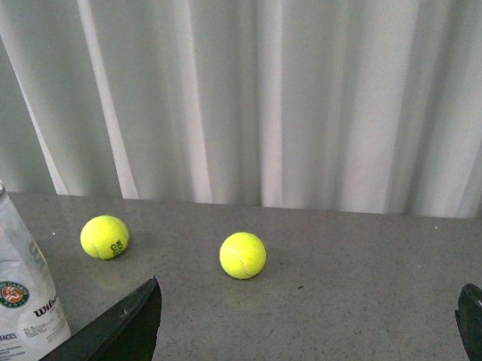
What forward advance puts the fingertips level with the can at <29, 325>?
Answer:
Looks like 0.148 meters.
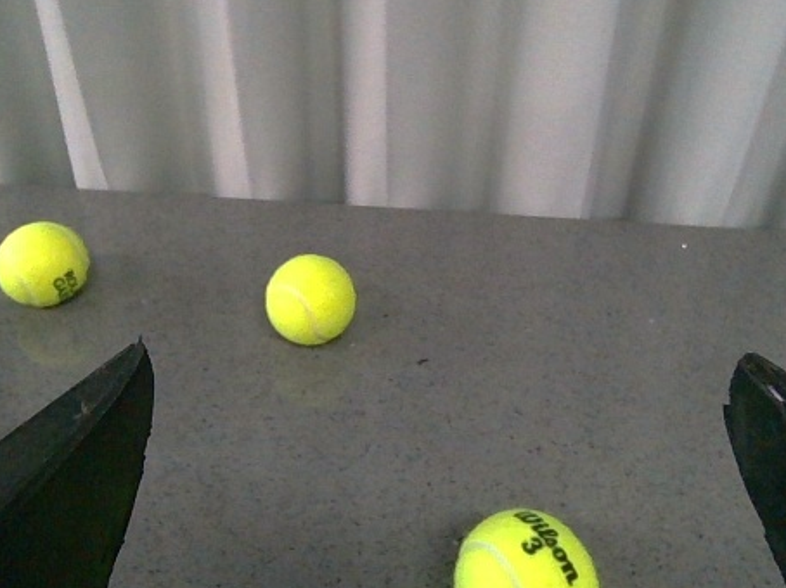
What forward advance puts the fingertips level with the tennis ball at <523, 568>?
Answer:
Looks like 0.111 meters.
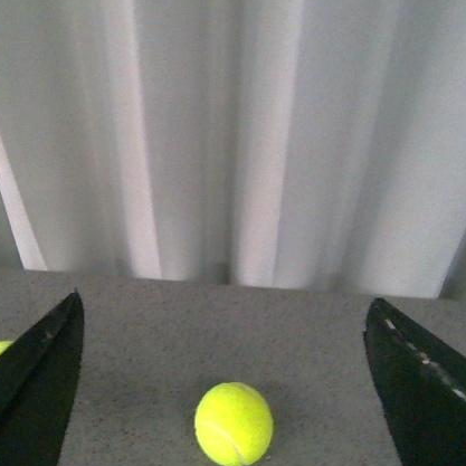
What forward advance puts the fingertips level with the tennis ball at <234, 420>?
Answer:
Looks like 0.155 meters.
